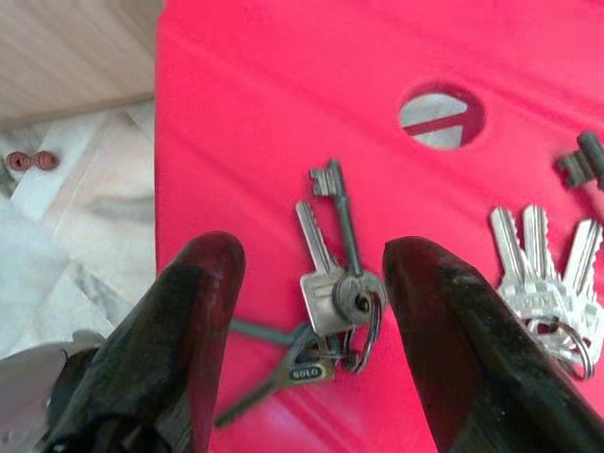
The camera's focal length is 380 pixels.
which nearer point <201, 170> or point <499, 273> = Point <499, 273>.
depth to point <252, 18> = 7.4 in.
point <92, 302> depth value = 27.8 in.
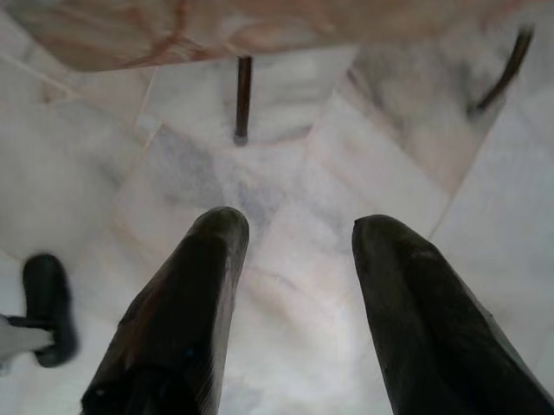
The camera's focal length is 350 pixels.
depth to point <279, 104> = 26.2 in.
point <258, 264> depth value = 25.9 in.
